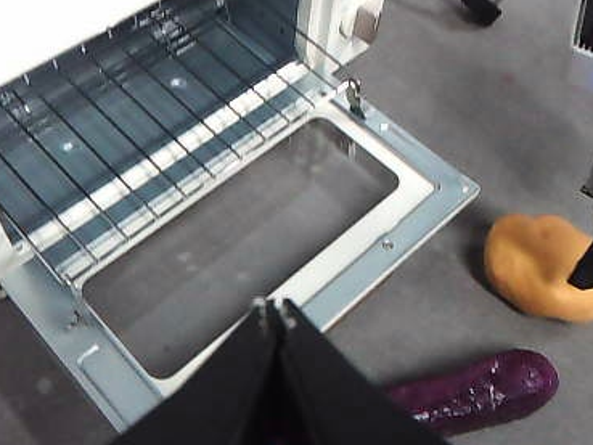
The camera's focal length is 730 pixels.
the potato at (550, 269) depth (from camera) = 48.1cm.
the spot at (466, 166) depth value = 59.1cm.
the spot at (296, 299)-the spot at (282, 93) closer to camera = The spot at (296, 299).
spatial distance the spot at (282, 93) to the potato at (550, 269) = 23.1cm.
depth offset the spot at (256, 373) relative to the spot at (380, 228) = -40.4cm.
